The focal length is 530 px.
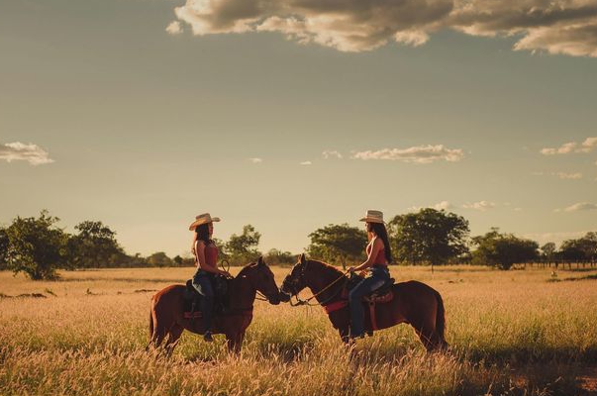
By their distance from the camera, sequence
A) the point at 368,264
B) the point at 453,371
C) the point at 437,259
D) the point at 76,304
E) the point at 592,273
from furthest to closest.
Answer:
the point at 437,259
the point at 592,273
the point at 76,304
the point at 368,264
the point at 453,371

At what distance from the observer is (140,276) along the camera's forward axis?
2108 inches

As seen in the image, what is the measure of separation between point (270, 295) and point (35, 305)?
1465cm

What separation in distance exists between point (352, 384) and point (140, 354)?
9.79ft

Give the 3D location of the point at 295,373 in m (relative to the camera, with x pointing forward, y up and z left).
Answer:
(7.43, -2.46, 0.04)

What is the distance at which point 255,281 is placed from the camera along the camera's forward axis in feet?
30.6

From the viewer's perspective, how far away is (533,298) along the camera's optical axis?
804 inches

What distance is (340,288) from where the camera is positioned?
9547 millimetres

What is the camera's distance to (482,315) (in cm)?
1386

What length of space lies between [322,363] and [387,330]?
397 cm

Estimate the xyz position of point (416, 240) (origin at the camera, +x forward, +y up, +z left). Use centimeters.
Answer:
(6947, -554, -1545)

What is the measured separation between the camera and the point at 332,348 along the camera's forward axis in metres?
9.25

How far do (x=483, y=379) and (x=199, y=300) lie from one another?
4.72 metres

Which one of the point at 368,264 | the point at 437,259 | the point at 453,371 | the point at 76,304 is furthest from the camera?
the point at 437,259

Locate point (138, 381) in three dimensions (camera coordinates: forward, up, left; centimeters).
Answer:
(669, -231, 201)

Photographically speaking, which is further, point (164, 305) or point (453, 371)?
point (164, 305)

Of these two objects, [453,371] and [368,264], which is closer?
[453,371]

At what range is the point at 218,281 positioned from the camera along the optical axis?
30.2ft

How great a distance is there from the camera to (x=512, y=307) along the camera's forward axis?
16.3 meters

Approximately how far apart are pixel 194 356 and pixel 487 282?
3176 centimetres

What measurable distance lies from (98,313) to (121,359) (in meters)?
9.61

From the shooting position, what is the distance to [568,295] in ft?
70.8

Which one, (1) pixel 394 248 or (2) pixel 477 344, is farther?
(1) pixel 394 248
